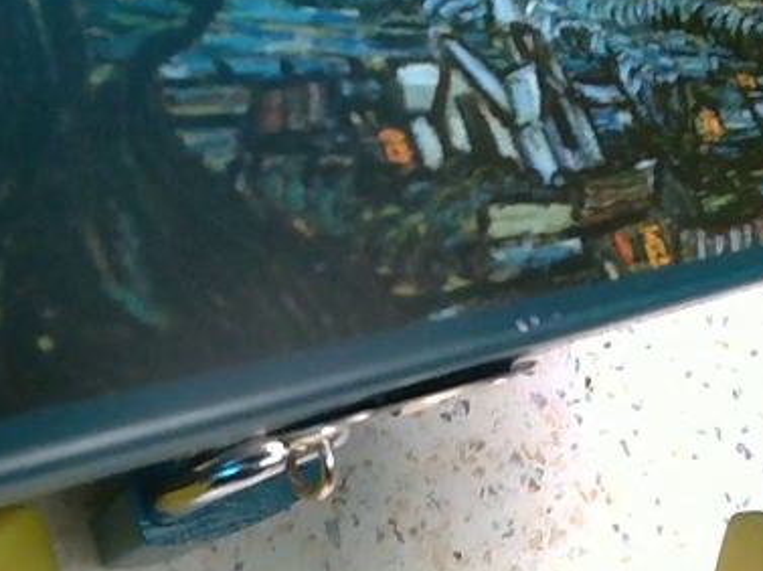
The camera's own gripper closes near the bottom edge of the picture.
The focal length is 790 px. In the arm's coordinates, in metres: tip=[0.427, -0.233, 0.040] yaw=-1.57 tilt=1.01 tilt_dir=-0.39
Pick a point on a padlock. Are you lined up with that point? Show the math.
Padlock: pixel (181, 505)
Where the gripper would land if it went straight down: (288, 566)
Error right in the picture: about -0.023 m
Error up in the picture: about 0.005 m
Picture right, in the arm's axes = (cos(yaw), sin(yaw)) = (cos(-1.57), sin(-1.57)) = (0.001, -1.000)
Picture up, in the arm's axes = (-sin(yaw), cos(yaw)) = (1.000, 0.001)
Move = error right * picture right + error up * picture up = -0.023 * (0.001, -1.000) + 0.005 * (1.000, 0.001) = (0.005, 0.023) m
Goal = tip + move = (0.427, -0.233) + (0.005, 0.023) = (0.432, -0.210) m
Distance to move = sqrt(0.005^2 + 0.023^2) = 0.024 m
Lined up (within 0.02 m)? 0.024 >= 0.02, so no
